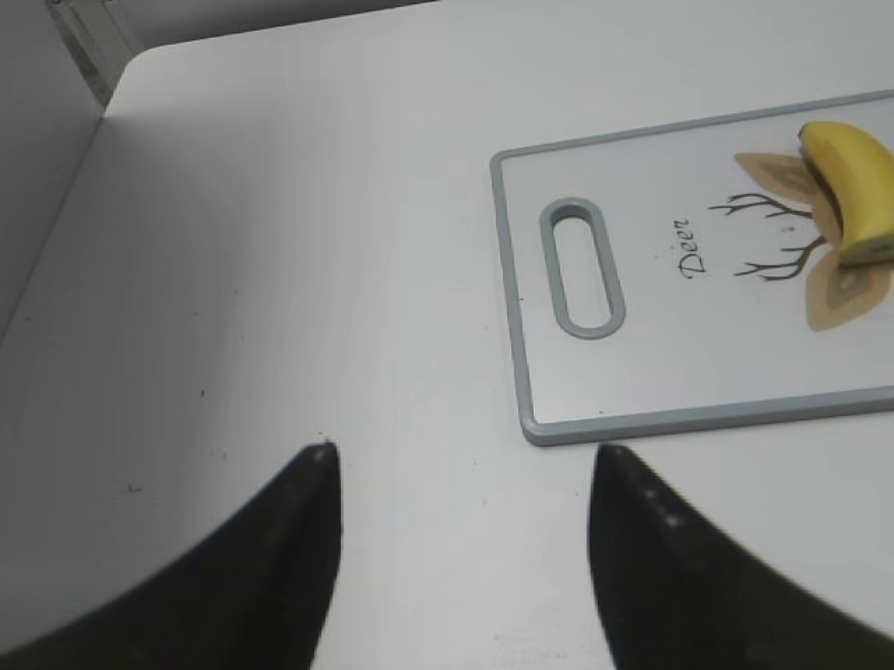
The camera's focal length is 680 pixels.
what in-plane offset gets the end effector aligned with the banana in the wrist cam view
Report lengths in cm. Answer: Right: 22.1 centimetres / up: 1.6 centimetres.
How far away along the pointing direction is the grey loop handle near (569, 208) from the gripper fingertips? Report lengths in cm. Answer: 33.3 centimetres.
Would the gripper have to move left or right to meet the grey loop handle? Answer: Right.
Tell me whether the jaws would still fall short of the banana once pushed 40 centimetres along their axis. Return a boolean. Answer: False
